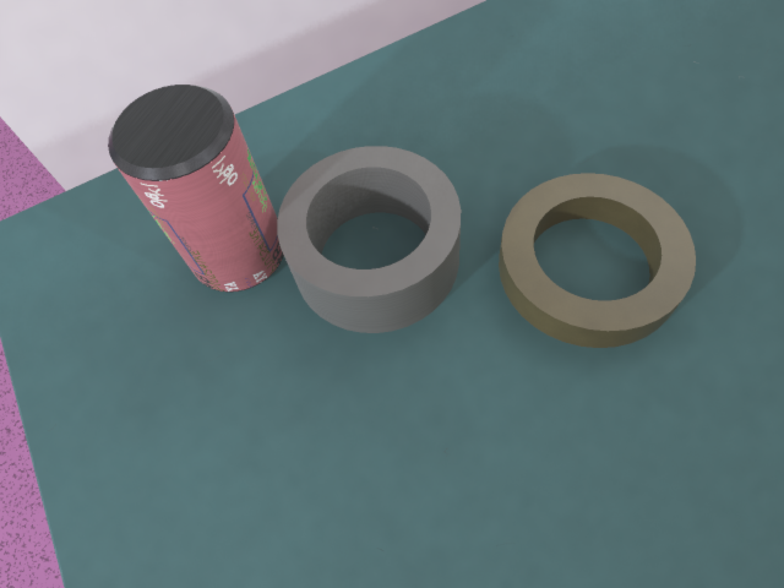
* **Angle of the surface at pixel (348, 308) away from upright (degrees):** 0°
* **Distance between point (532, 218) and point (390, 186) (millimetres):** 94 mm
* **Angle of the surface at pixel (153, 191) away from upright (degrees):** 0°
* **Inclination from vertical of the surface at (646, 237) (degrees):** 0°
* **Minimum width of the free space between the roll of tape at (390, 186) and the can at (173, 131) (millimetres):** 7 mm
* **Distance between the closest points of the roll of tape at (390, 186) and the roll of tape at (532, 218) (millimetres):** 26 mm
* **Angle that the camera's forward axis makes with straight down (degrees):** 29°
